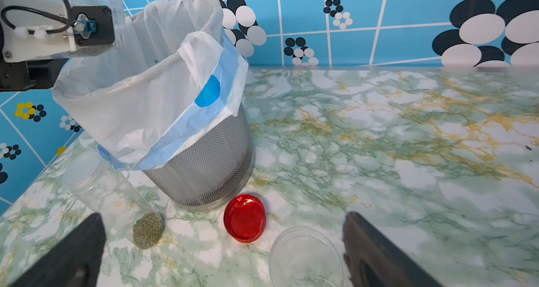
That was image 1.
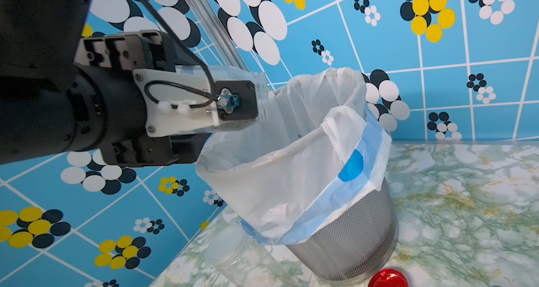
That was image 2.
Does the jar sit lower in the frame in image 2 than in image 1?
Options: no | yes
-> yes
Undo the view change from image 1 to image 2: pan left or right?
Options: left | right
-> right
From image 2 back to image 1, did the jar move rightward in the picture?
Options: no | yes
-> no
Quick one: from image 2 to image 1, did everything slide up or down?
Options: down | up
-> up
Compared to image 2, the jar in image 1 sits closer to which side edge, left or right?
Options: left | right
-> left
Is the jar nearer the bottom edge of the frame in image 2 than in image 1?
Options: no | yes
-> yes
